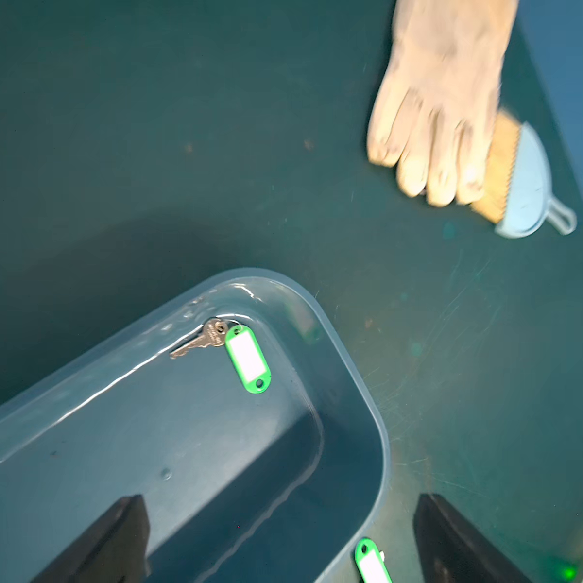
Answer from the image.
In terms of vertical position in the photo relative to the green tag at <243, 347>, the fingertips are further down.
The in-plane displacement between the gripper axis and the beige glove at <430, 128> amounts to 13 centimeters to the right and 9 centimeters up.
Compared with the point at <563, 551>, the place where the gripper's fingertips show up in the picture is higher.
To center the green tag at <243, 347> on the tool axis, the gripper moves 3 centimeters to the left and 4 centimeters down.
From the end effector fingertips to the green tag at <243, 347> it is 14 centimeters.
